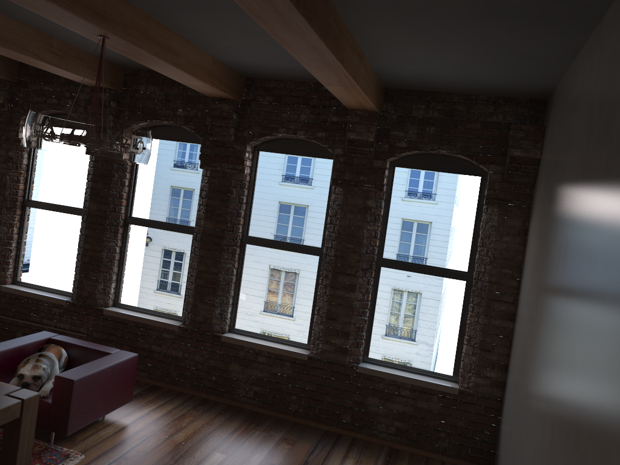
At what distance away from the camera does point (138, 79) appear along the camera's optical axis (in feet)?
19.5

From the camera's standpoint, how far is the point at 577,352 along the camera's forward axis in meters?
2.33

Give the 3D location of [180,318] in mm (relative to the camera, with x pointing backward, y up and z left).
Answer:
(-5945, -1231, 1433)

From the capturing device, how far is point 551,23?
3.00 m

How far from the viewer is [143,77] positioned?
19.4ft

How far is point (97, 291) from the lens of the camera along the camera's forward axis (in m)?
6.09

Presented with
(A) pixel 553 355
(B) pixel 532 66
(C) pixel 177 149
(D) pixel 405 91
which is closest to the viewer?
(A) pixel 553 355

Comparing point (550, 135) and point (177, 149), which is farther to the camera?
point (177, 149)

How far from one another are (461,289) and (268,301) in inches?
77.9

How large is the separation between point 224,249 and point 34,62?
99.0 inches

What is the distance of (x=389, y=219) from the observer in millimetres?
5362

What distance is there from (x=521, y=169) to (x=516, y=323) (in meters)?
1.34

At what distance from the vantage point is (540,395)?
121 inches

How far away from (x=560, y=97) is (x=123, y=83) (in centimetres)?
447

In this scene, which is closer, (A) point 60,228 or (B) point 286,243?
(B) point 286,243

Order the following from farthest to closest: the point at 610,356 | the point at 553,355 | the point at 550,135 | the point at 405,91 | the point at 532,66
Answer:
1. the point at 405,91
2. the point at 550,135
3. the point at 532,66
4. the point at 553,355
5. the point at 610,356

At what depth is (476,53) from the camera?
3.72 m

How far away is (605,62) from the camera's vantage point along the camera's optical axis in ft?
8.55

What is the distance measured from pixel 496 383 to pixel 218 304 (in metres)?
2.84

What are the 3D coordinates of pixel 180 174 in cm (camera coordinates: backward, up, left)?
(-603, 38, 146)

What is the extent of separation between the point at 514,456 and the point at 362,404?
178cm

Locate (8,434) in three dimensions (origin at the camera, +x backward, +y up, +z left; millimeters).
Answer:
(-3822, -1616, 2147)

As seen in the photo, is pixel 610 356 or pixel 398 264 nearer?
pixel 610 356
